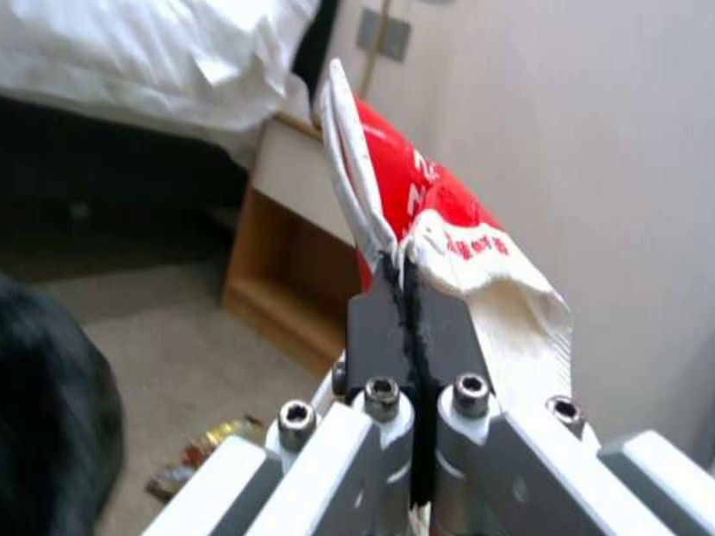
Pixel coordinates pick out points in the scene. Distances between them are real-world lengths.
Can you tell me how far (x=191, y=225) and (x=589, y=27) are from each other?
1.379m

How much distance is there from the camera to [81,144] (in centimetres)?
77.2

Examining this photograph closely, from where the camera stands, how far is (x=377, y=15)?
1.374 meters

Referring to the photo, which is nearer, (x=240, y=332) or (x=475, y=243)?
(x=475, y=243)

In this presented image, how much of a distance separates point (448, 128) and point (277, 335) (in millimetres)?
692

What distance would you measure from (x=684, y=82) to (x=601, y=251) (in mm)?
363

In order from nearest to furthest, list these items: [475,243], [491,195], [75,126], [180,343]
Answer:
1. [475,243]
2. [75,126]
3. [180,343]
4. [491,195]

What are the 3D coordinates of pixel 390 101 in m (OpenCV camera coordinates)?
(0.104, -0.401, 1.369)

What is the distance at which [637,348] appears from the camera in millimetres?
1111

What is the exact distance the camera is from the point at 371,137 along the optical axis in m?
0.149

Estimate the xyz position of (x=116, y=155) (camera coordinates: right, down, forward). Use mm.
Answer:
(-476, -167, 839)

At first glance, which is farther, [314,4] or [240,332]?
[314,4]

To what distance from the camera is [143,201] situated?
36.14 inches

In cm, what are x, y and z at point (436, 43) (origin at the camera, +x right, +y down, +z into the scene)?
(24.1, -51.8, 131.1)

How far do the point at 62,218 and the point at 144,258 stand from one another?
0.804 feet

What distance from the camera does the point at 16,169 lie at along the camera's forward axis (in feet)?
2.256

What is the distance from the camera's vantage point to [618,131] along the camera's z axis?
1124 millimetres

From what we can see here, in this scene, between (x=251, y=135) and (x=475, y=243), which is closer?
(x=475, y=243)

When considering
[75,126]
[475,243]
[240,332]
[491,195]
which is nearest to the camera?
[475,243]

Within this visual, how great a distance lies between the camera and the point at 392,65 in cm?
136.6

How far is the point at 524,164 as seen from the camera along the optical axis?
1.218 metres

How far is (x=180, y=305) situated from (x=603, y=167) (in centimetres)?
116.0

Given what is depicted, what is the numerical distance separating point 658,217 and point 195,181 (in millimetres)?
1181
